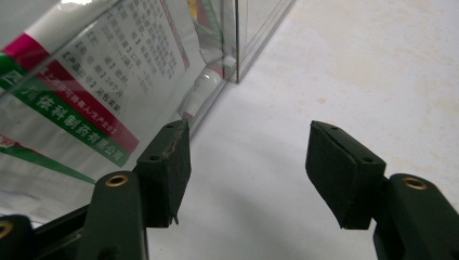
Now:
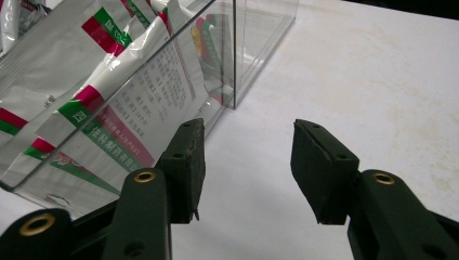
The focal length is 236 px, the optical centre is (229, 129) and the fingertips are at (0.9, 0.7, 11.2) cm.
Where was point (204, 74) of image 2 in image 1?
[199, 39]
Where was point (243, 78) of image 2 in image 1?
[247, 48]
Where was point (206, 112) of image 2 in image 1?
[204, 85]
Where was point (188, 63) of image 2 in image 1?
[178, 20]
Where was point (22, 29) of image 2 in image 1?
out of view
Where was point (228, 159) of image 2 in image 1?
[230, 140]
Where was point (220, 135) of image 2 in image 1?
[221, 113]
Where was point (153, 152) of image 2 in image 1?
[135, 132]
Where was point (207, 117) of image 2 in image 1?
[205, 92]
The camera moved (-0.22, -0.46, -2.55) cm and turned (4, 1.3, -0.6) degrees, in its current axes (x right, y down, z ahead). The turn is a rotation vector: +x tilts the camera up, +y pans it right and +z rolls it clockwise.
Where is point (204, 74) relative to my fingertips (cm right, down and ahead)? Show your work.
Same point in image 1: (199, 39)
Lens distortion: small
Corrected for the turn = (199, 39) rotated by (-4, -1.3, 0.6) degrees = (195, 57)
Parallax in y = 57 − 74 = -17 px
Pixels from centre = 57 − 129 = -72 px
Depth = (focal length × move down − pixels from centre × move ahead) ÷ parallax = (236 × (-0.46) − (-72) × (-2.55)) ÷ (-17) = (-108.56 − 183.6) ÷ (-17) = -292.16 ÷ (-17) = 17.2 cm
Right of the camera = (x − centre x) × depth ÷ focal length = (204 − 229) × 17.2 ÷ 236 = -1.8 cm
Down from the camera = (y − centre y) × depth ÷ focal length = (74 − 129) × 17.2 ÷ 236 = -4.0 cm
From the fingertips = (right, down, depth) − fingertips = (-1.8, -4.0, 17.2) − (0.9, 0.7, 11.2) = (-2.7, -4.7, 6.0) cm
Would closing now pinch that exact spot? no
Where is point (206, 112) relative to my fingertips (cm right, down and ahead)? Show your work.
Same point in image 1: (204, 85)
Lens distortion: small, but the shift is too small to rely on once the turn is undone
Depth ≈ 19.7 cm
Right of the camera = (x − centre x) × depth ÷ focal length = (206 − 229) × 19.7 ÷ 236 = -1.9 cm
Down from the camera = (y − centre y) × depth ÷ focal length = (112 − 129) × 19.7 ÷ 236 = -1.4 cm
From the fingertips = (right, down, depth) − fingertips = (-1.9, -1.4, 19.7) − (0.9, 0.7, 11.2) = (-2.8, -2.1, 8.5) cm
Would closing now pinch that exact spot? no
